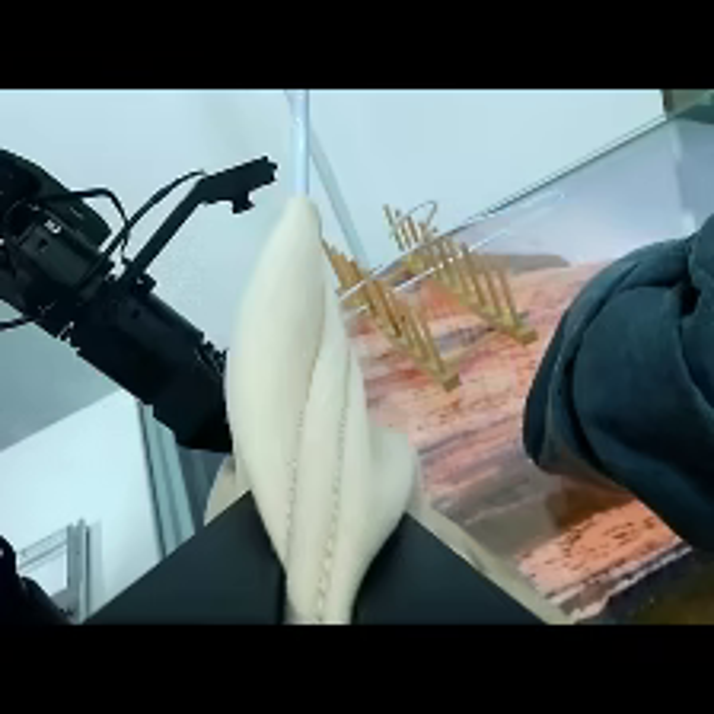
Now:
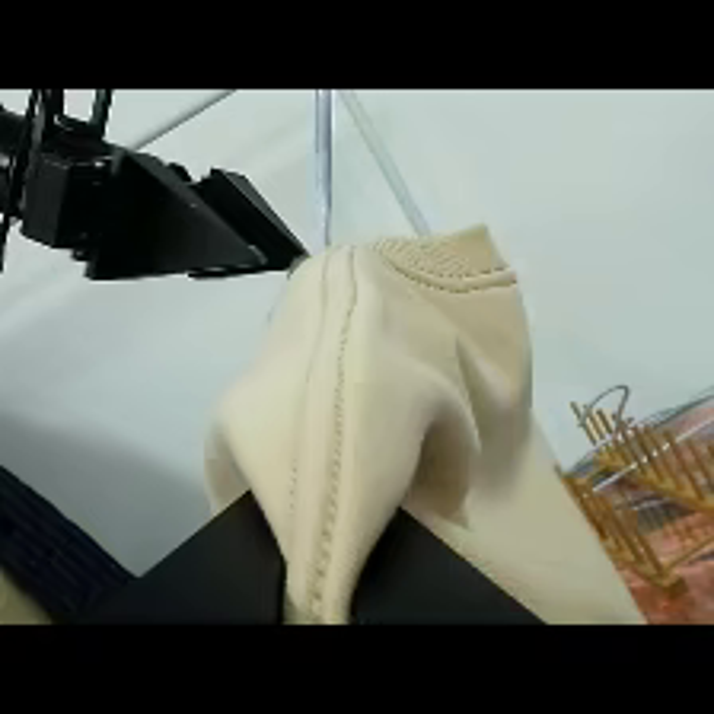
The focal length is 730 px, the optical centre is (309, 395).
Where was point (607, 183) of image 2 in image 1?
out of view
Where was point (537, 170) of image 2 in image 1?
out of view
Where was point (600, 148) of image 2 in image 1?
out of view
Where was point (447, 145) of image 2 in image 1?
out of view
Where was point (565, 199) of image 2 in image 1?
out of view
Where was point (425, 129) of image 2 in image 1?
out of view
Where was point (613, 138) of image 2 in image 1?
out of view
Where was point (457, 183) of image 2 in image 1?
out of view
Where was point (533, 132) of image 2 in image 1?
out of view
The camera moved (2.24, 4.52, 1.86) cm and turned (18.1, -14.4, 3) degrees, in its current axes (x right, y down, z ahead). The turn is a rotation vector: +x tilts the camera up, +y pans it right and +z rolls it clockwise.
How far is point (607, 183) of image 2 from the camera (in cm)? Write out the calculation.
Match in image 1: out of view, so can't triangulate
Estimated depth ≈ 96.5 cm
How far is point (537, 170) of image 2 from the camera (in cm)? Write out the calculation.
Match in image 1: out of view, so can't triangulate
Estimated depth ≈ 96.8 cm
